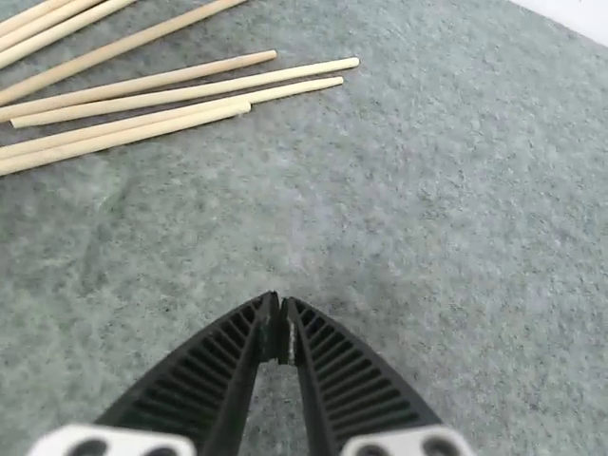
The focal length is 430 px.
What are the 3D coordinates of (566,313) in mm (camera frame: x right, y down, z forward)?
(140, 45, 227)

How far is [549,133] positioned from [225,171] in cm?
22.5

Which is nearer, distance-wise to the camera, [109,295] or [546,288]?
[109,295]

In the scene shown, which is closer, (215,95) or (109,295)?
(109,295)

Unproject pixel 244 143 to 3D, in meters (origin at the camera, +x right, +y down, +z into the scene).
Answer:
(-0.027, -0.042, 0.214)

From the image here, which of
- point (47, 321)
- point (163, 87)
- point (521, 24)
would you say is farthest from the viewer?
point (521, 24)

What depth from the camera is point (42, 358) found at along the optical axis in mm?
151

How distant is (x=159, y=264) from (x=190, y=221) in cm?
2.4

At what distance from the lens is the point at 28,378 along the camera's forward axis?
0.483 feet

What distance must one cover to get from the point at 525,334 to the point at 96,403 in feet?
0.63

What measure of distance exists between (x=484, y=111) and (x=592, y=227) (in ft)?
0.32

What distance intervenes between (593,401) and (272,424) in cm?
16.0

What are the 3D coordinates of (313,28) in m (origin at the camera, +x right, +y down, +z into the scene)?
(0.009, -0.125, 0.271)

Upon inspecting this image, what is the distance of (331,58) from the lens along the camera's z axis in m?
0.26

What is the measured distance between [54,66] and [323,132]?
0.13 metres

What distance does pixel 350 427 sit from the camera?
0.08m

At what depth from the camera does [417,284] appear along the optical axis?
20.7 centimetres

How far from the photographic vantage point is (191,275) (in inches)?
7.02

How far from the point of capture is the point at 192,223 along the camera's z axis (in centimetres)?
18.8

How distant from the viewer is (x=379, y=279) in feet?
0.66

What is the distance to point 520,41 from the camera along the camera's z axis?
337 mm

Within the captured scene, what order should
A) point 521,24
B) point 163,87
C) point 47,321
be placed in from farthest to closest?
point 521,24 → point 163,87 → point 47,321
